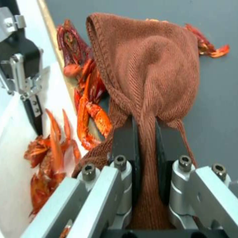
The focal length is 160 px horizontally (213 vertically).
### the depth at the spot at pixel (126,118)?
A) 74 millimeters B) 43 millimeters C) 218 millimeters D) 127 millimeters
D

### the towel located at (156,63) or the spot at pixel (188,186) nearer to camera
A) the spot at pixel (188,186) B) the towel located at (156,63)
A

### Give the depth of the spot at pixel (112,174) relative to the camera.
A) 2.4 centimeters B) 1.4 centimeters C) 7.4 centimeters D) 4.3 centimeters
C

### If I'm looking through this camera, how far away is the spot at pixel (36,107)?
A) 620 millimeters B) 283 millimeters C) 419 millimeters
B

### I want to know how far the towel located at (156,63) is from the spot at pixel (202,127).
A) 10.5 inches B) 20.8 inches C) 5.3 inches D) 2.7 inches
D

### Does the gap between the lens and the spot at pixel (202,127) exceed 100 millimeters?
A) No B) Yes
B

